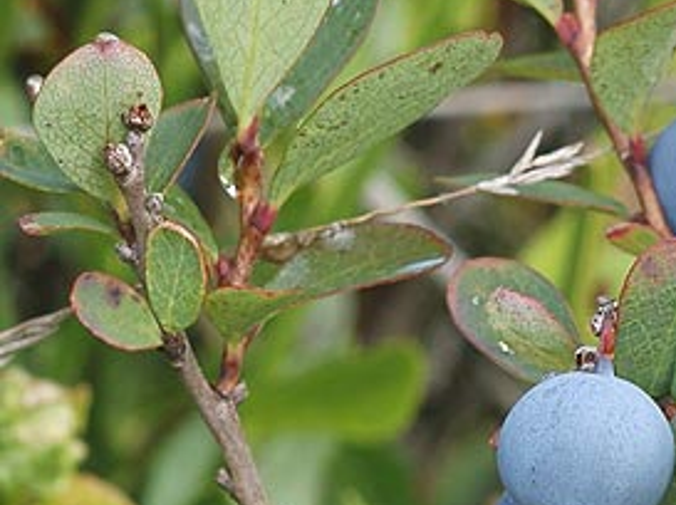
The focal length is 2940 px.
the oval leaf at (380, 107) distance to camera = 139 mm
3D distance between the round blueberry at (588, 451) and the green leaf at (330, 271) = 24 mm
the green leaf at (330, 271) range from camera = 144 mm
